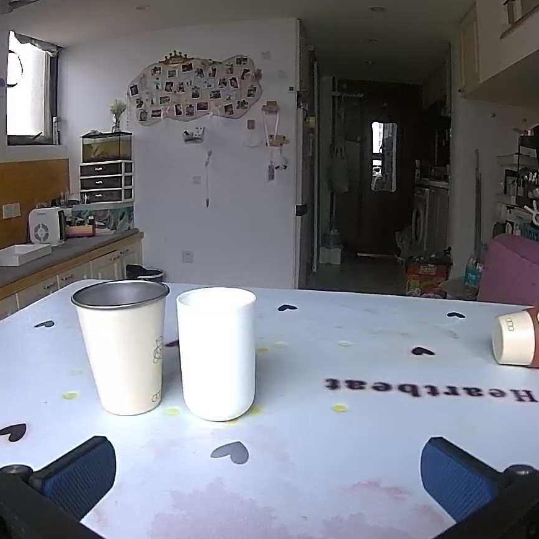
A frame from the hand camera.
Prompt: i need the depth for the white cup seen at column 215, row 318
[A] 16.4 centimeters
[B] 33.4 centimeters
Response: B

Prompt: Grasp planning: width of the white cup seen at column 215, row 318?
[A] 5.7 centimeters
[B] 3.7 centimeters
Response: A

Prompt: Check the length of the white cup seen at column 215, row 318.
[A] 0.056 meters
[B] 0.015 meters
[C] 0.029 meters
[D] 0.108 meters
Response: D

